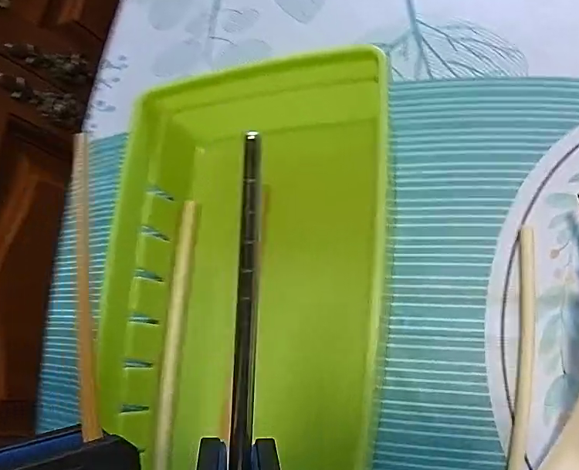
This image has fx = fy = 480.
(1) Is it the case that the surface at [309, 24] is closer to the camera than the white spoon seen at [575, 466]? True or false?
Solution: false
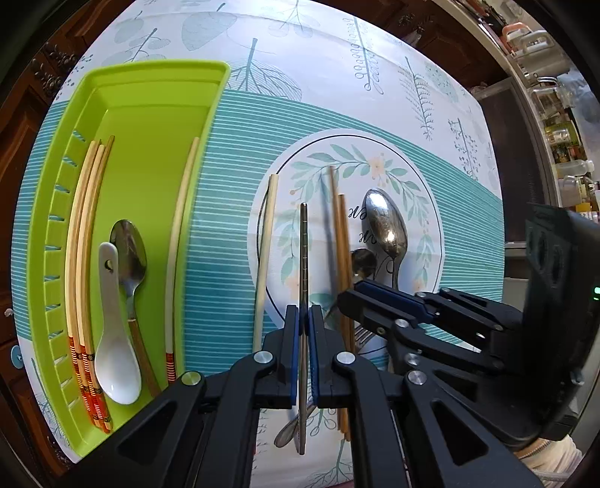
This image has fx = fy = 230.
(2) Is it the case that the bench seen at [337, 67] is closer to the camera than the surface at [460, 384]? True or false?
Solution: false
